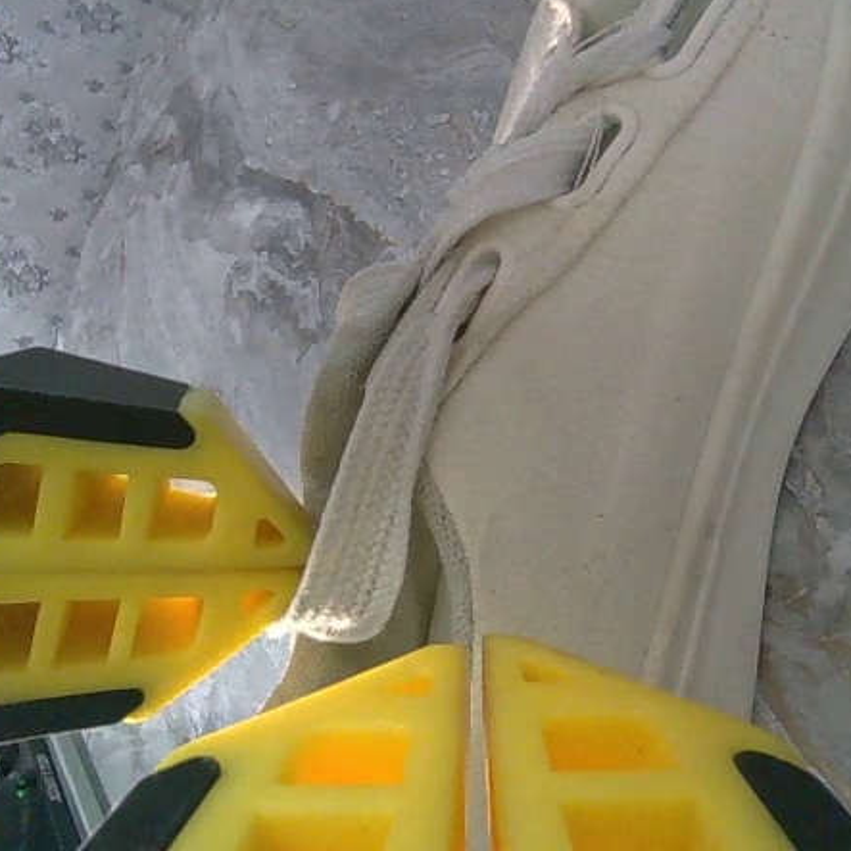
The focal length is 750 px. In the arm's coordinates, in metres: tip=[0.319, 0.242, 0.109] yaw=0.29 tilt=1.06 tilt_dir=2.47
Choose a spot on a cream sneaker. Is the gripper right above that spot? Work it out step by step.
Cream sneaker: at (561, 400)
Going straight down, the gripper lands at: (796, 666)
Gap right in the image ~ -0.001 m
Gap up in the image ~ 0.041 m
Image right, in the arm's axes = (cos(yaw), sin(yaw)) = (cos(0.29), sin(0.29)) = (0.958, 0.286)
Image up, in the arm's axes = (-sin(yaw), cos(yaw)) = (-0.286, 0.958)
Move = gap right * image right + gap up * image up = -0.001 * (0.958, 0.286) + 0.041 * (-0.286, 0.958) = (-0.013, 0.039) m
Goal = tip + move = (0.319, 0.242) + (-0.013, 0.039) = (0.306, 0.281) m
Distance to move = sqrt((-0.013)**2 + 0.039**2) = 0.041 m
Lined up (within 0.02 m)? 0.041 >= 0.02, so no
